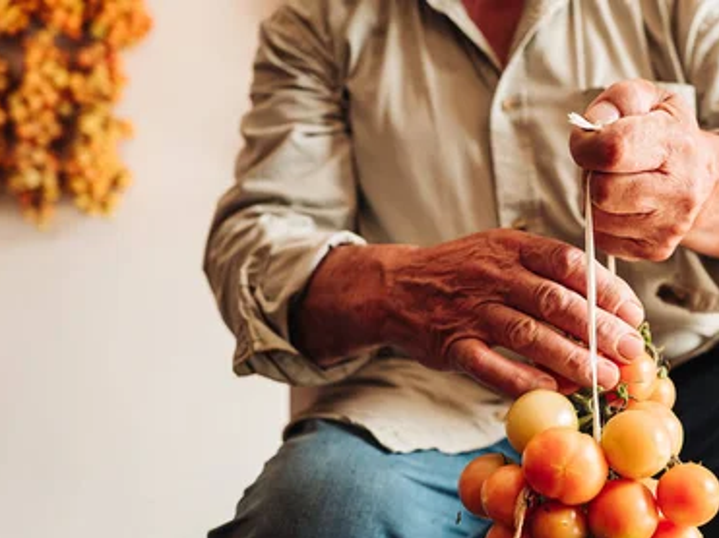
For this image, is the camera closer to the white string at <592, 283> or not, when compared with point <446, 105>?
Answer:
yep
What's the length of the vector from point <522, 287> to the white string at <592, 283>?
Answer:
Straight line: 11.3 cm.
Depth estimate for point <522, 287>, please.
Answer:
Approximately 97.2 cm.
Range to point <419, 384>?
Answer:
Point <419, 384> sits about 123.8 cm away.
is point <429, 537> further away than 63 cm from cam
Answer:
yep
